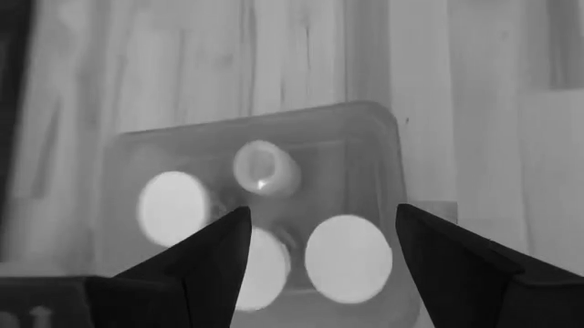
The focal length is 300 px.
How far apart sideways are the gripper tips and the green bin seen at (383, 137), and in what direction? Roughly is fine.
Right: 57 millimetres.
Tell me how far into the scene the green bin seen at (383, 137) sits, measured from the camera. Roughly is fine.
223 millimetres.
